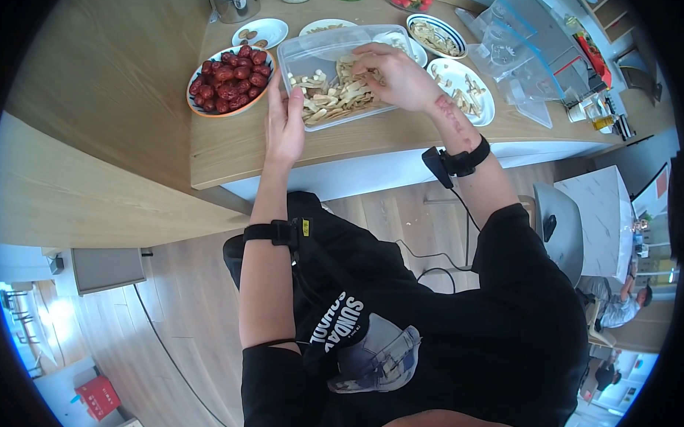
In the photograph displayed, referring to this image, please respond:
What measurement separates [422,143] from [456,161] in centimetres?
12.7

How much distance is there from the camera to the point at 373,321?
0.332m

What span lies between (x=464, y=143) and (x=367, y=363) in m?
0.346

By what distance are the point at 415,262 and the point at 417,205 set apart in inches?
13.17

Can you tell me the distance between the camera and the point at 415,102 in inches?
10.61

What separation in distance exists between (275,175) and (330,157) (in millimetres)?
122

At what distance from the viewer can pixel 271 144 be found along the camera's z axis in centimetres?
31.5

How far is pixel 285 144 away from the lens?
1.004 feet

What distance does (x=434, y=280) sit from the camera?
116.1 centimetres

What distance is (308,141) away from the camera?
0.367 metres

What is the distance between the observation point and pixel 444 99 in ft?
0.830

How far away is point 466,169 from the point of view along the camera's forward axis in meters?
0.287

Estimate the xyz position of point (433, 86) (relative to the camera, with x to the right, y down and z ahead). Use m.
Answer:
(0.124, -0.169, 0.252)

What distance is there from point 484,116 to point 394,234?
35.72 inches

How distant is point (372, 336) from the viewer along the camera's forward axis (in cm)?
32.4

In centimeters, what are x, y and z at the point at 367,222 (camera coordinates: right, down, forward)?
(14.2, 5.1, 124.0)

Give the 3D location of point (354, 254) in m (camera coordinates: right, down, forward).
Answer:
(0.026, 0.087, 0.479)
